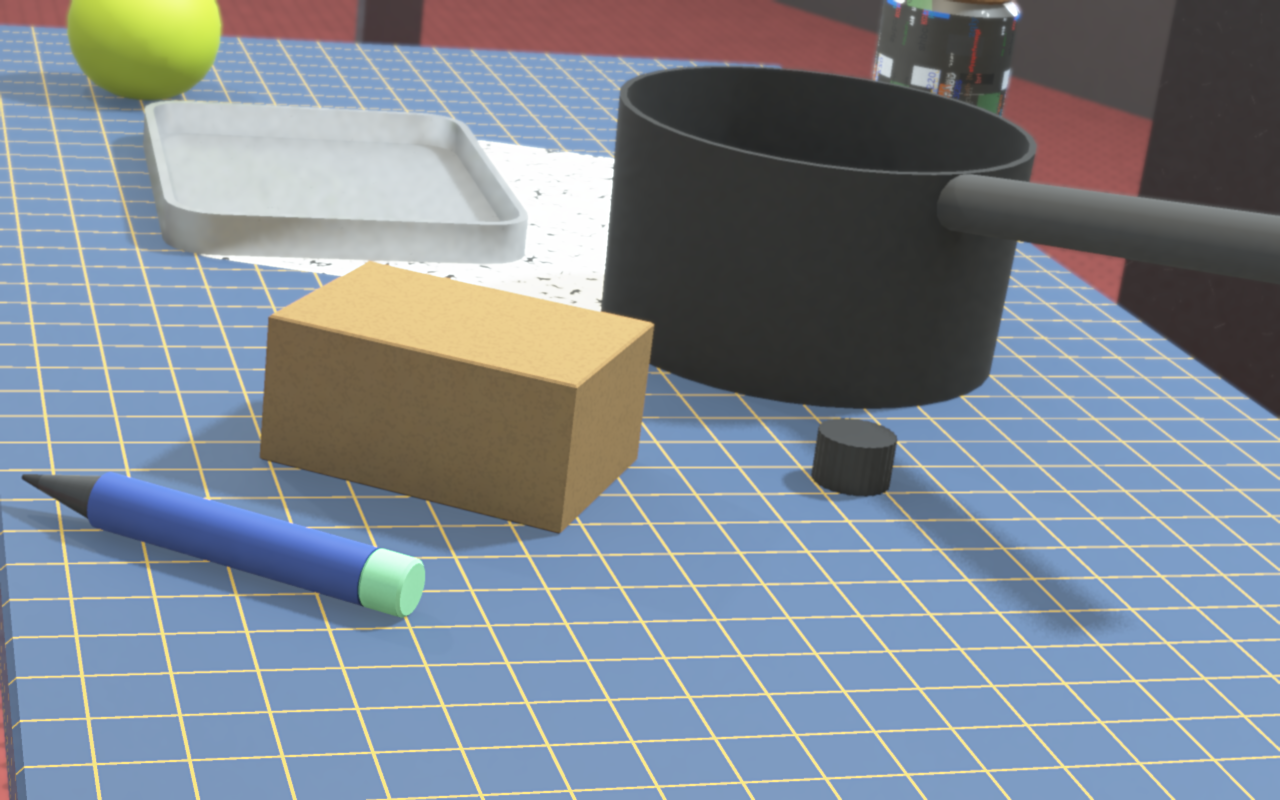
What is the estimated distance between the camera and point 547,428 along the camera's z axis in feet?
2.43

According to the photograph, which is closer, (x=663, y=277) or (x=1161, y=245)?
(x=1161, y=245)

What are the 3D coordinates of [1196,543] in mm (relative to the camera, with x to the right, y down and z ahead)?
(194, 50, 808)

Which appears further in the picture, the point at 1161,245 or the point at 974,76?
the point at 974,76

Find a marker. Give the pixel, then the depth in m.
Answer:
(242, 540), 0.689 m

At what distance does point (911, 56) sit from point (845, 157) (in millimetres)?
89

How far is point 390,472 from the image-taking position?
0.77 metres

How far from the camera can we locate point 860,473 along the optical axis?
809 mm

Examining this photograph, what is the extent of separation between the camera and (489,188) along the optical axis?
43.08 inches

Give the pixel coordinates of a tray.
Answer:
(328, 182)

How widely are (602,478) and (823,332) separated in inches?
5.47

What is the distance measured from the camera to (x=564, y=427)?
0.74 m

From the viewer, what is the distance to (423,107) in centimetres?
127.1

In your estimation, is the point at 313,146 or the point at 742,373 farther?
the point at 313,146

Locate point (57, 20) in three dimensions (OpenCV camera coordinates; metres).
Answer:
(-1.123, -0.731, 4.463)

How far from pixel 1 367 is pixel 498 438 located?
204 mm

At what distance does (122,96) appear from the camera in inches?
47.40

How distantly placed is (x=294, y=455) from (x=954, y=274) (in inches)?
10.69

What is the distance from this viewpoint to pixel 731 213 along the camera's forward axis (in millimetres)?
874
